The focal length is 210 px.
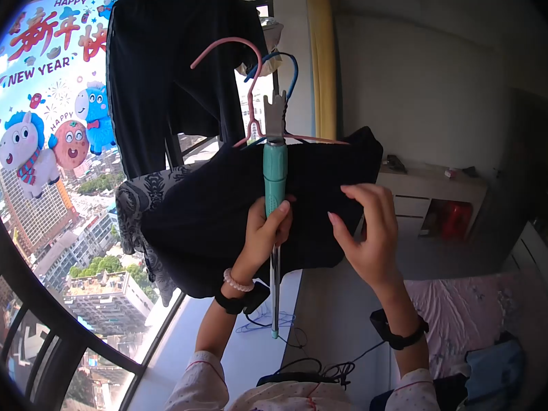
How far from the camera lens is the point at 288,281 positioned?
49.98 inches

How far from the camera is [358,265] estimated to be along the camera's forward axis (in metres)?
0.235

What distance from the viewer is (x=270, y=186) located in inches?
10.60

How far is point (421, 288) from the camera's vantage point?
3.407 feet

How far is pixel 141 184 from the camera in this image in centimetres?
22.8

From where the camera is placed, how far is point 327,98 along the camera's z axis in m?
1.116

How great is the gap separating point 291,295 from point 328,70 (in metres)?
1.383

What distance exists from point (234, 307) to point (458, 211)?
2.830 m

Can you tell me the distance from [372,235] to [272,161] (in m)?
0.141

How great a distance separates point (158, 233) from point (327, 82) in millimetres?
1209

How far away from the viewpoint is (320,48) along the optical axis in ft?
3.252

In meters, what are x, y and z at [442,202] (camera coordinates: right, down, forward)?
(1.970, -0.022, 1.895)

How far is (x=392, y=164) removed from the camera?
1844 mm

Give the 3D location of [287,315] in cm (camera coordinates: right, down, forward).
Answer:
(6.9, 61.9, 107.2)

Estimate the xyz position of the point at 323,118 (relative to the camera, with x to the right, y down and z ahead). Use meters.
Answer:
(0.301, -0.529, 1.187)

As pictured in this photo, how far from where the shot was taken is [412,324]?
0.230 m
